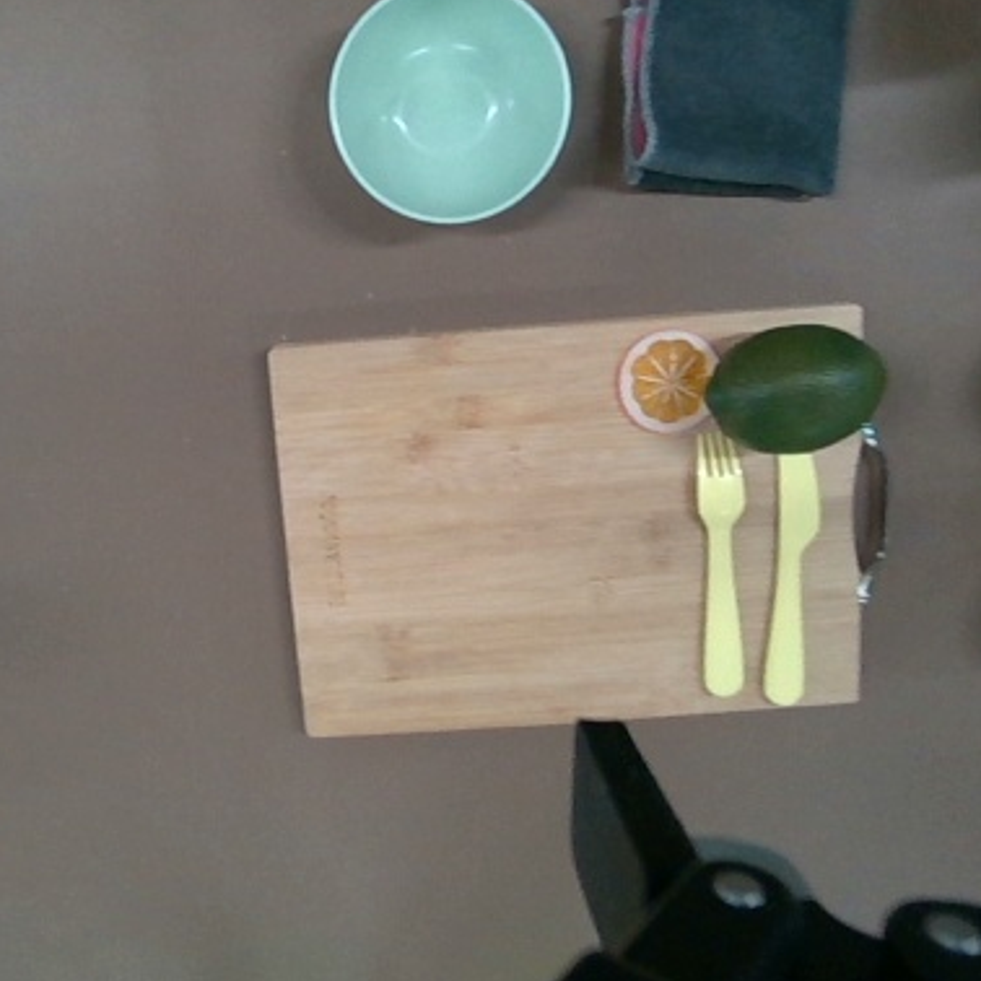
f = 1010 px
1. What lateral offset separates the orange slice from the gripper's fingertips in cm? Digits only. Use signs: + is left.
-18.8
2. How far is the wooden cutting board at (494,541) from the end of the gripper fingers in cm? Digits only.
42.8
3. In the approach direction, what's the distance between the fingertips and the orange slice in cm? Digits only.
39.4
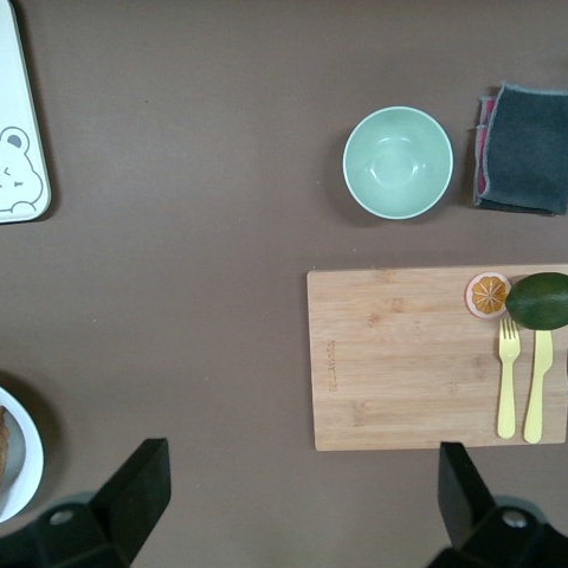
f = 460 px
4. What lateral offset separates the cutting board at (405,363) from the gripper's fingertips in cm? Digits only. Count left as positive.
-9.9
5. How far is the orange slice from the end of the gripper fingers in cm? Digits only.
44.1
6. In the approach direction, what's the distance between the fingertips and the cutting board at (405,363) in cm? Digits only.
40.9
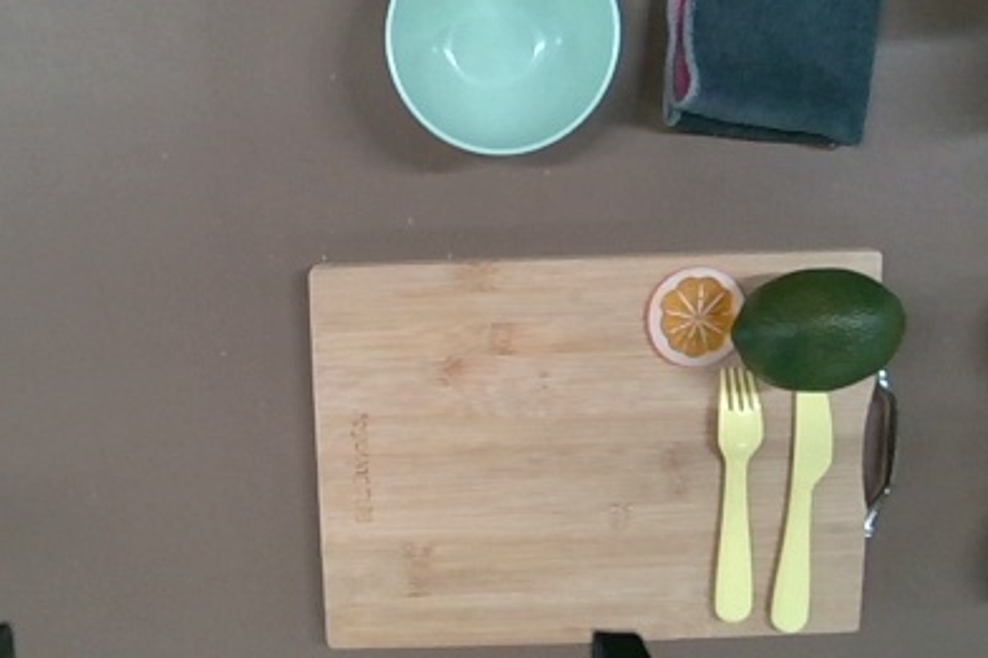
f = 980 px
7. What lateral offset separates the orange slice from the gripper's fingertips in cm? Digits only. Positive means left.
-19.9
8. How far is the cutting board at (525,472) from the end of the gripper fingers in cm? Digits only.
43.2
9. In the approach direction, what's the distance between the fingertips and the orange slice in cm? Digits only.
39.5
